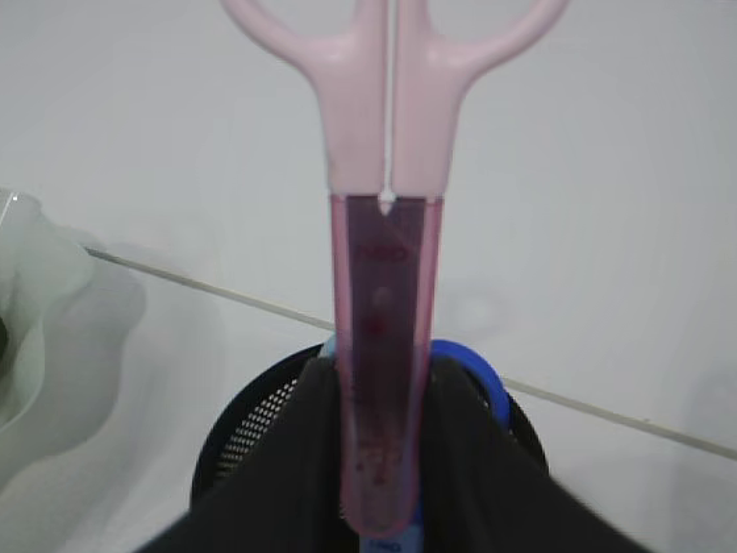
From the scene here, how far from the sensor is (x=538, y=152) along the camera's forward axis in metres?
0.45

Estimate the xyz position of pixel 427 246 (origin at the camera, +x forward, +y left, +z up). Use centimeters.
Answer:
(10.6, -1.0, 0.5)

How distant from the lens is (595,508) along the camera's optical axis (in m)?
0.26

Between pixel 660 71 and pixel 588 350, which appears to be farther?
pixel 660 71

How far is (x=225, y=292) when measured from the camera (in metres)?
0.35

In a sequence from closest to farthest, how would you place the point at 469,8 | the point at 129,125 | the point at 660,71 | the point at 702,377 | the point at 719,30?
1. the point at 702,377
2. the point at 129,125
3. the point at 660,71
4. the point at 719,30
5. the point at 469,8

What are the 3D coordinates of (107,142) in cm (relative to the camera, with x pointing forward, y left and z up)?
(47.0, 18.9, 9.7)

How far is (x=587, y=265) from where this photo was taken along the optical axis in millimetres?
358

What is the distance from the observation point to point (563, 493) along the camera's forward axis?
0.08 metres

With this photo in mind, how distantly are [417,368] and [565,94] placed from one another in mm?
451

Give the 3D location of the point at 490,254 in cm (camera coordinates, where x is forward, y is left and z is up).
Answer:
(36.7, -7.0, 1.2)

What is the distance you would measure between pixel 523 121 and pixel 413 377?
401 mm

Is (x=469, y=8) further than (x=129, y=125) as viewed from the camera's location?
Yes

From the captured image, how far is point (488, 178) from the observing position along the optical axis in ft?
1.39

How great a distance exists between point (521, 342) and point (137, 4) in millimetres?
576

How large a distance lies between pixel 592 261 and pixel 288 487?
315 mm

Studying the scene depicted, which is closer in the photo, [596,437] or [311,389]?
[311,389]

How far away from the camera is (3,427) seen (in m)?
0.23

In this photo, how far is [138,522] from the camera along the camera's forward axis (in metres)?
0.26

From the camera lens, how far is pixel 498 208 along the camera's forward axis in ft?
1.31

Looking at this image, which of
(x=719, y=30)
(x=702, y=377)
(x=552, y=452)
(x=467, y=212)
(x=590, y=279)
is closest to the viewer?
(x=552, y=452)

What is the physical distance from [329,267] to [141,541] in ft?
0.54

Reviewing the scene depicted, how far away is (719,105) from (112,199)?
44.6 cm
